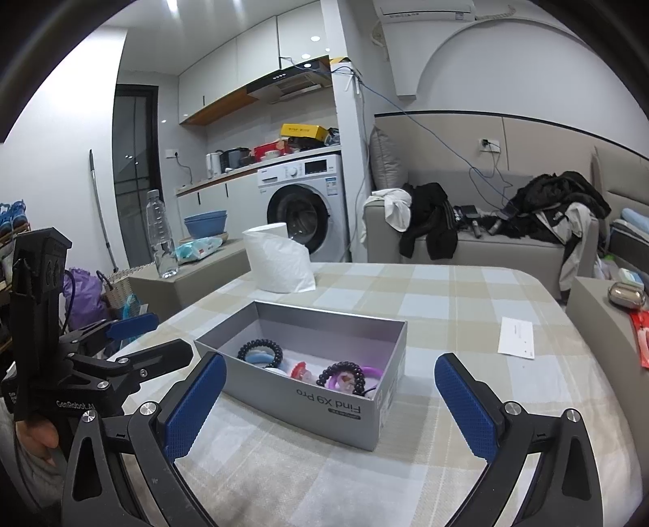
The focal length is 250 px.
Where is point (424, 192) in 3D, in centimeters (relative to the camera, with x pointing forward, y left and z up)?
(130.2, -53.1, 51.3)

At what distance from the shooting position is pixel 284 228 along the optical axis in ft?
1.670

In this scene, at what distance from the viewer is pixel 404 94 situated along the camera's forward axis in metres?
1.419

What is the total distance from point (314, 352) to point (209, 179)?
2.091 meters

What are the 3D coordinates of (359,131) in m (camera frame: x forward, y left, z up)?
(1.252, -0.159, 0.864)

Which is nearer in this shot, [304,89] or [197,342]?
[197,342]

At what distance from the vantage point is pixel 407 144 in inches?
62.53

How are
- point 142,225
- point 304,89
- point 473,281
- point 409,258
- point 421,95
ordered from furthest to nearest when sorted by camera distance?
point 142,225 > point 304,89 > point 421,95 > point 409,258 > point 473,281

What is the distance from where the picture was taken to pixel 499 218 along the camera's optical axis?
3.436ft

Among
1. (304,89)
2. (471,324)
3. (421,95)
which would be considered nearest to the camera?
(471,324)

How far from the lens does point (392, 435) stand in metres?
0.168

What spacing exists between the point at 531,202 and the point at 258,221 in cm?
180.5

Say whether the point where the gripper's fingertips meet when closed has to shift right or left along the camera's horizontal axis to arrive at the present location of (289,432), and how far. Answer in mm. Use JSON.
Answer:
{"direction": "left", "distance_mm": 37}

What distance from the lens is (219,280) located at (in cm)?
59.4

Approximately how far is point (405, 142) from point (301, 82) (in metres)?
0.980

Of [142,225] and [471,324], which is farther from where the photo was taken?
[142,225]

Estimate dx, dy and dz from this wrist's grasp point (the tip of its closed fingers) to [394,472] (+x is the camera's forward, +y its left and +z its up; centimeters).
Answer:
(0.7, -4.3, -10.0)

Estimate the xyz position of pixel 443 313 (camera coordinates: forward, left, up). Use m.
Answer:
(0.332, -0.159, -0.046)

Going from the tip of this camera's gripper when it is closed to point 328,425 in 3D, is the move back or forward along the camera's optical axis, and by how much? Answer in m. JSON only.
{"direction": "forward", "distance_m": 0.036}

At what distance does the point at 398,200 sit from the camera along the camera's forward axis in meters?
1.139

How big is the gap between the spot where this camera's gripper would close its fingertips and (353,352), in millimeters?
129

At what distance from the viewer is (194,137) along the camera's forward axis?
206.2cm

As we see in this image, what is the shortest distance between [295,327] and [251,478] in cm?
16.7

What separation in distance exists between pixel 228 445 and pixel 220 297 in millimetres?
359

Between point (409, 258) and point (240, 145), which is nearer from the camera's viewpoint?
point (409, 258)

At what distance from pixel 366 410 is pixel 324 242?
4.752 feet

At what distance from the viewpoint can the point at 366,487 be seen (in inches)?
5.02
